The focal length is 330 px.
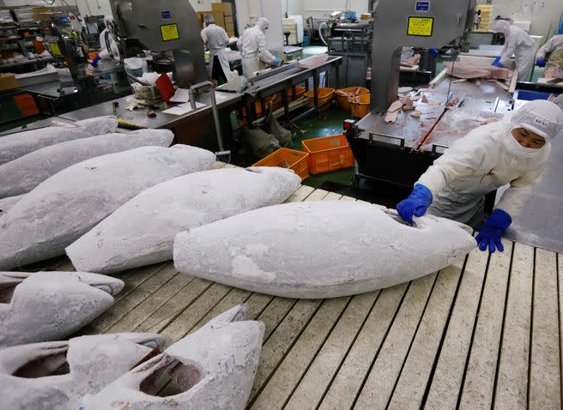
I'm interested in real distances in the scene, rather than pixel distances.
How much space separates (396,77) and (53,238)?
321cm

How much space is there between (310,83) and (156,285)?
292 inches

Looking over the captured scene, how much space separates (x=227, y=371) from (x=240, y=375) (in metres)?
0.05

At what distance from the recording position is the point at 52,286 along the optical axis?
136 cm

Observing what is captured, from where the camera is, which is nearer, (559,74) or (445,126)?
(445,126)

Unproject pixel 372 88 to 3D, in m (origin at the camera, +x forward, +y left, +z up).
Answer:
(3.41, -0.95, 1.22)

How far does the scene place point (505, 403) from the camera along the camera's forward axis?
43.1 inches

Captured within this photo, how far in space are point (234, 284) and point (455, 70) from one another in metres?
4.54

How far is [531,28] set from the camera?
9785 mm

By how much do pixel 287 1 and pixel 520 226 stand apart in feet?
44.5

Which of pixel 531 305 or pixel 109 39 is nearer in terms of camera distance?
pixel 531 305

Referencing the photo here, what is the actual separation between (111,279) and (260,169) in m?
1.03

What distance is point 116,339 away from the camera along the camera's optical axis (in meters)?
1.22

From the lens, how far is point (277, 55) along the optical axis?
8.04 m

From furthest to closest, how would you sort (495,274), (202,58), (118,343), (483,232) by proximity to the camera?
(202,58)
(483,232)
(495,274)
(118,343)

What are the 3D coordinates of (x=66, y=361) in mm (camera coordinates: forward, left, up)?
(1246, 773, -562)

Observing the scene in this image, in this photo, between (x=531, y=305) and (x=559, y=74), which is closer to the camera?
(x=531, y=305)

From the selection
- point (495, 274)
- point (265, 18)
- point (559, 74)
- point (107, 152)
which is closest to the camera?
point (495, 274)

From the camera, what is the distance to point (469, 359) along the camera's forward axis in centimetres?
122

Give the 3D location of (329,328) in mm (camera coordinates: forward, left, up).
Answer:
(1366, -196, -501)

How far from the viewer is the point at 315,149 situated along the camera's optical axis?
454 centimetres

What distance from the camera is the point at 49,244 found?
5.62ft

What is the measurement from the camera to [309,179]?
14.1 feet
